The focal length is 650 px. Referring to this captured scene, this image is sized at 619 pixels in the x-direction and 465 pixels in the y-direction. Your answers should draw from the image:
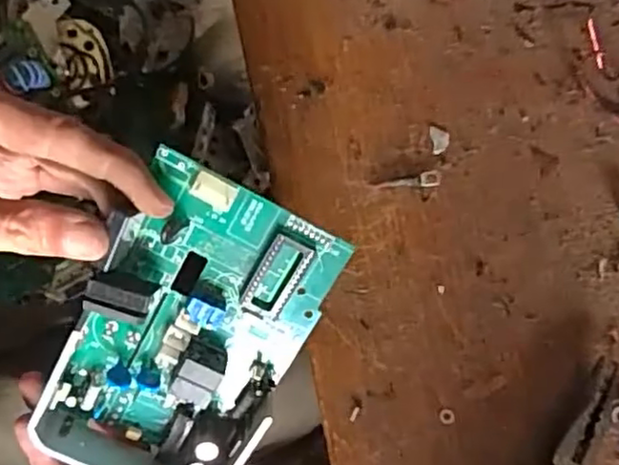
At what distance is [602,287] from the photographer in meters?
0.322

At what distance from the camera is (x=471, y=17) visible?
380 mm

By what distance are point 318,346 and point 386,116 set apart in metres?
0.129

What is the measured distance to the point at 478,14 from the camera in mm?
382

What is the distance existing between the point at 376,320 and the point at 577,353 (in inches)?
3.78

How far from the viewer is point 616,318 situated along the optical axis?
31.6 centimetres

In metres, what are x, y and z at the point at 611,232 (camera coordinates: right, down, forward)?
(0.150, 0.002, 0.333)

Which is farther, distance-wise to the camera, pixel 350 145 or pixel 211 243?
pixel 350 145

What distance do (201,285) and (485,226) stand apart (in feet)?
0.488

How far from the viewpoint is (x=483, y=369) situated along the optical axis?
0.304 meters

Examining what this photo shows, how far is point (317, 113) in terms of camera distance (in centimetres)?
35.4

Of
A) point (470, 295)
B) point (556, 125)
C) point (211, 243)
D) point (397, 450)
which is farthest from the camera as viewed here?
point (556, 125)

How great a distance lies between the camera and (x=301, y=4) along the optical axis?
0.379 meters

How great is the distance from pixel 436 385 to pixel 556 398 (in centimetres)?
5.6

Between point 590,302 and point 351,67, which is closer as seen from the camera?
point 590,302

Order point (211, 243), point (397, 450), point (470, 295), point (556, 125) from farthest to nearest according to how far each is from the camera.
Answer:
point (556, 125) > point (470, 295) > point (397, 450) > point (211, 243)

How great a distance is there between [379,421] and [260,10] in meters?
0.233

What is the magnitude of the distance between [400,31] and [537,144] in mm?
97

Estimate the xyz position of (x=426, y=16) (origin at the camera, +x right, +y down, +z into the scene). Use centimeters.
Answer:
(6.4, -11.7, 38.0)

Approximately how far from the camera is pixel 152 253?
0.262 meters

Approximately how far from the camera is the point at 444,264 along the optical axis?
323 millimetres

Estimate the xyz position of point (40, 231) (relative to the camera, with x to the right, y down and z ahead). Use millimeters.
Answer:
(-98, 0, 232)

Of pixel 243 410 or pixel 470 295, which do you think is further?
pixel 470 295
